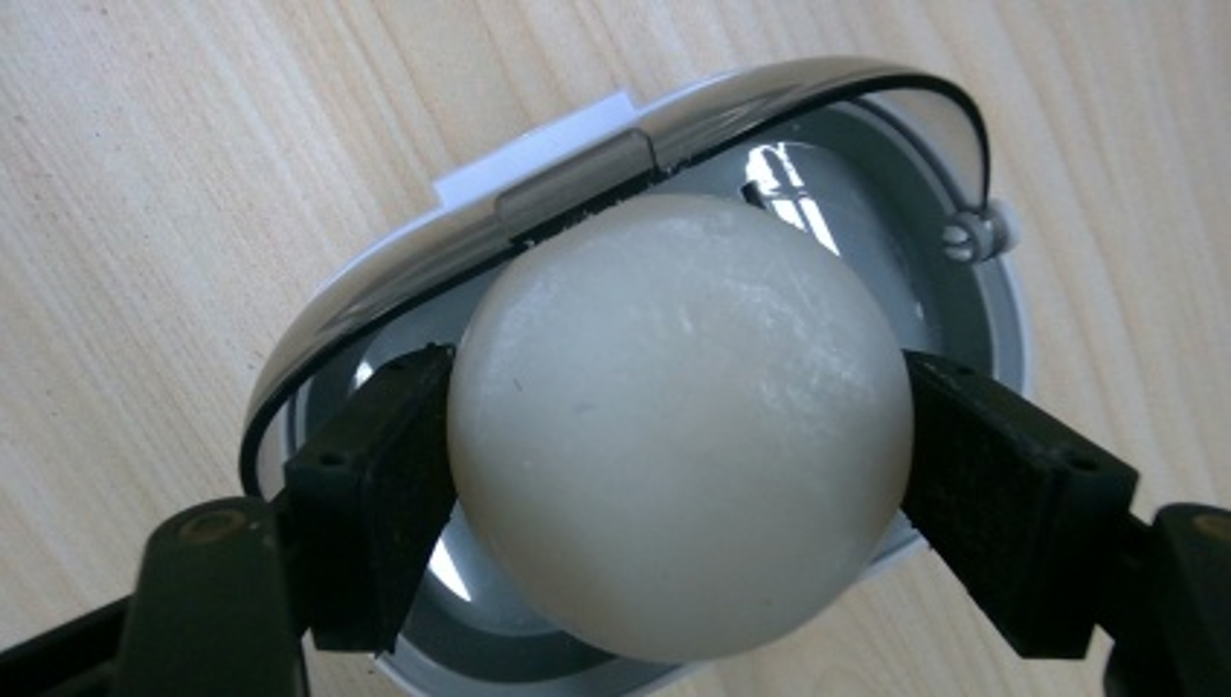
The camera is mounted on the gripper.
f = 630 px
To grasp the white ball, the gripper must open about 5.9 centimetres.
